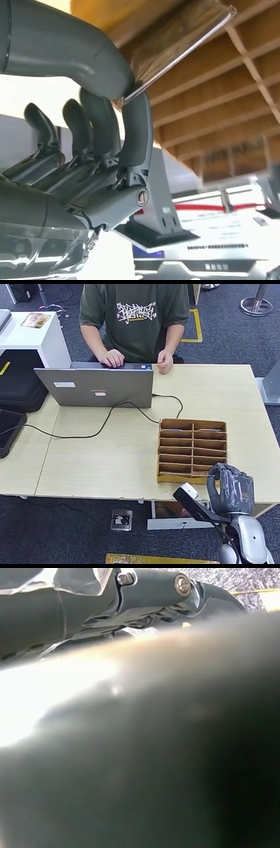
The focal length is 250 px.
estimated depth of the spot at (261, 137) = 21.2 centimeters
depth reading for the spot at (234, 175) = 20.3 centimeters
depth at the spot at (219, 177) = 21.0 centimeters
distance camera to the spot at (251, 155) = 20.6 centimeters
